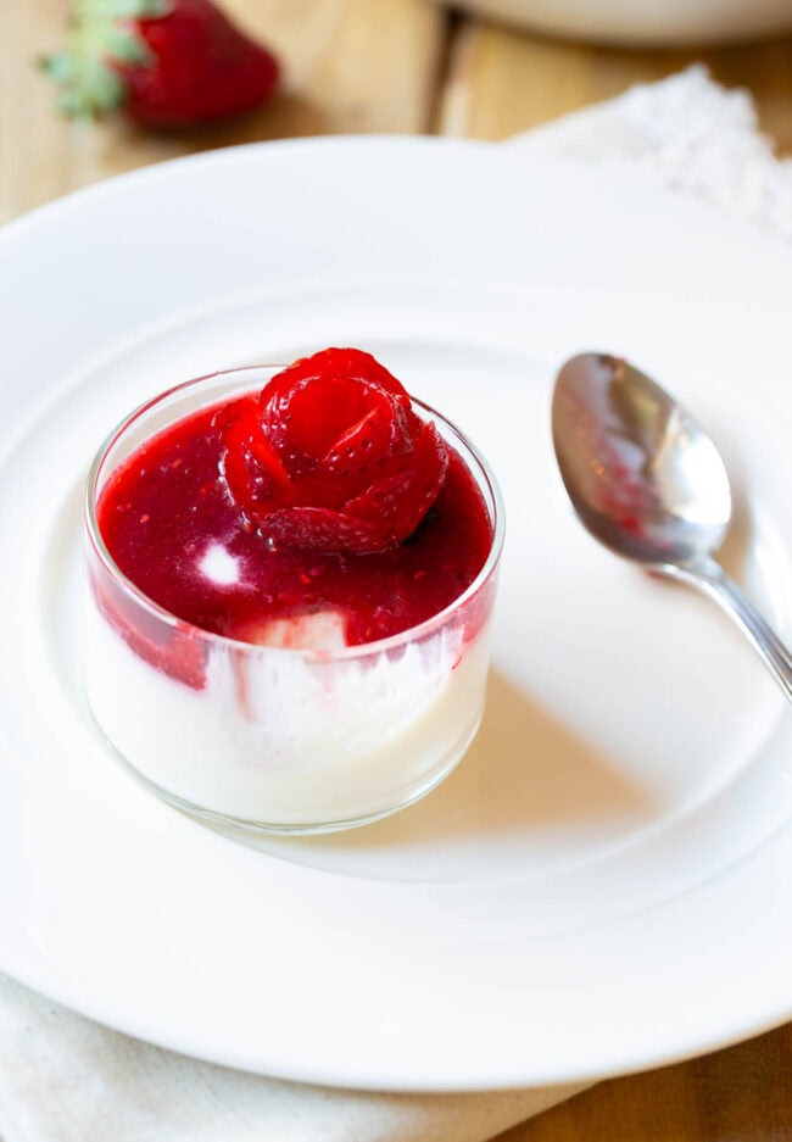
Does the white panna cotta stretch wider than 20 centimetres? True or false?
False.

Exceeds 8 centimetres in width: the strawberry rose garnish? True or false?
False.

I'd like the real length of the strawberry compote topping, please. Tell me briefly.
It's about 7.5 centimetres long.

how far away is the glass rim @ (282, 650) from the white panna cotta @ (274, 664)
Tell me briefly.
Looks like 0.3 centimetres.

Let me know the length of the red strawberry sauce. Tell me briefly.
It comes to about 7.6 centimetres.

